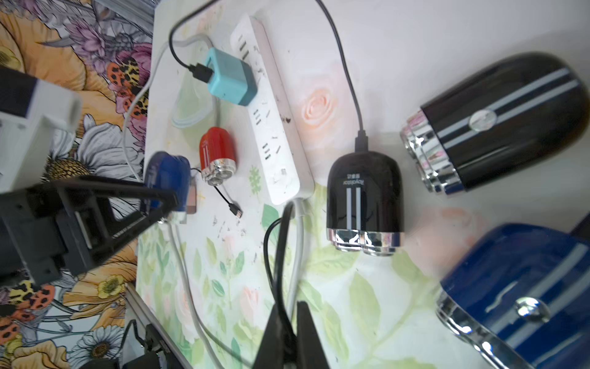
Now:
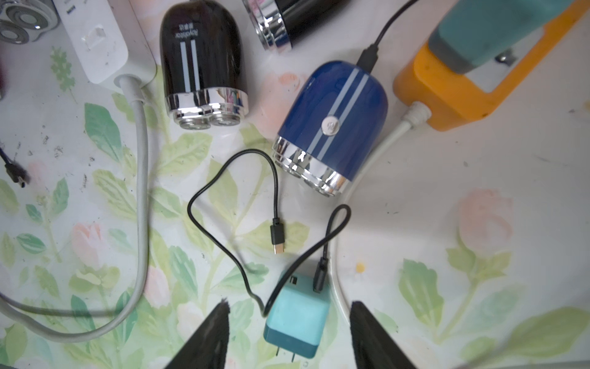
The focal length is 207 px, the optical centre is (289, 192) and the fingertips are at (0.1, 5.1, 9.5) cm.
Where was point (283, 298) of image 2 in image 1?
out of view
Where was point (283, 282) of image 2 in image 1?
out of view
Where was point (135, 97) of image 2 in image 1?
[299, 214]
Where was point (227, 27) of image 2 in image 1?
[393, 183]
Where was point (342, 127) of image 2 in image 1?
[553, 318]
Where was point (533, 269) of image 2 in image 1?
out of view
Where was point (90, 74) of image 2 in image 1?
[272, 198]
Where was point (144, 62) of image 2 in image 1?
[308, 187]
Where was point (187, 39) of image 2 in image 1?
[353, 186]
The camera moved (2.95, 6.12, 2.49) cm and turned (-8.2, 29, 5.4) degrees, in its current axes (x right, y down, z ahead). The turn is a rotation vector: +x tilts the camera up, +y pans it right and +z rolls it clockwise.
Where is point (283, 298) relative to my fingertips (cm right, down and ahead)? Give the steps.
Same point in image 1: out of view, so can't triangulate
Depth by eye ≈ 14.7 cm
Right of the camera ≈ -0.4 cm
Down from the camera ≈ 7.0 cm
From the fingertips = (right, down, depth) - fingertips = (-0.4, 7.0, 14.7) - (0.1, 5.1, 9.5) = (-0.5, 1.9, 5.2) cm
Would closing now pinch that exact spot? no
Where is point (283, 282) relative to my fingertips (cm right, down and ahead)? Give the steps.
Same point in image 1: out of view, so can't triangulate
Depth by eye ≈ 15.4 cm
Right of the camera ≈ -0.4 cm
Down from the camera ≈ 6.2 cm
From the fingertips = (right, down, depth) - fingertips = (-0.4, 6.2, 15.4) - (0.1, 5.1, 9.5) = (-0.5, 1.1, 5.9) cm
Would closing now pinch that exact spot? no
